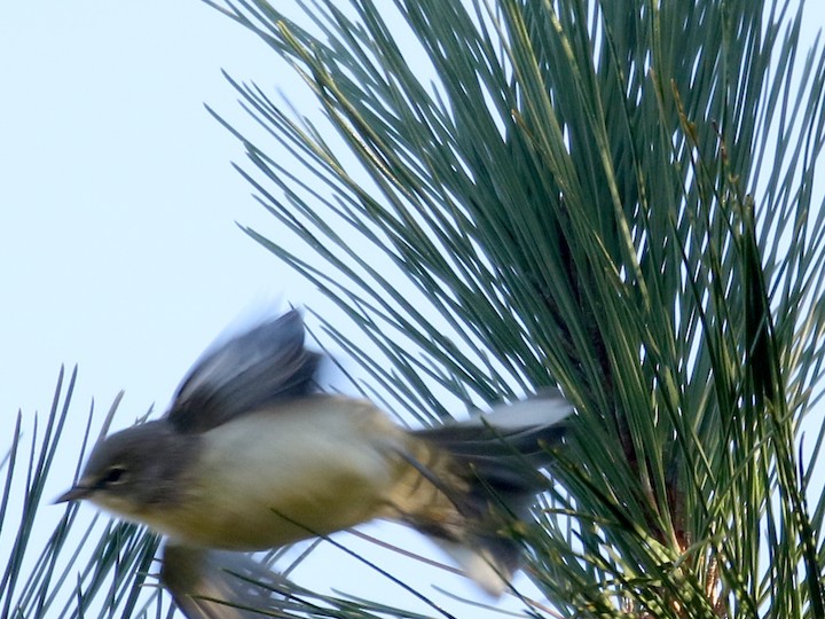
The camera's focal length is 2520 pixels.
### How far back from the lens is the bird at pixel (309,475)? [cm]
~68.7 cm.

